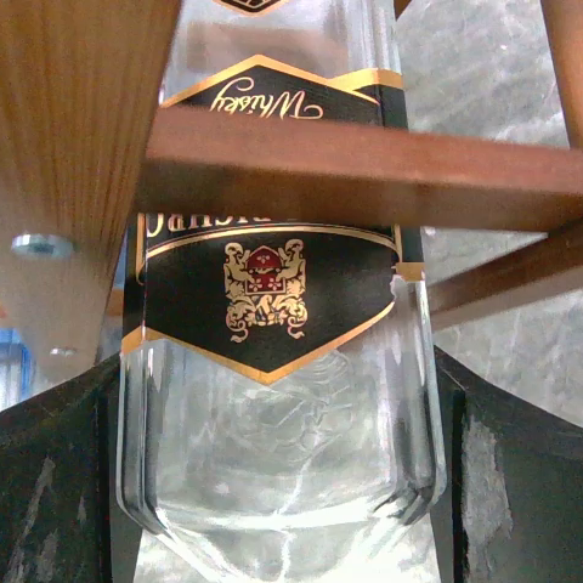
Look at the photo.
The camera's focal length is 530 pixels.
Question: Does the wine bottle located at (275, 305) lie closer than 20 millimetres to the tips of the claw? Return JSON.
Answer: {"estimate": false}

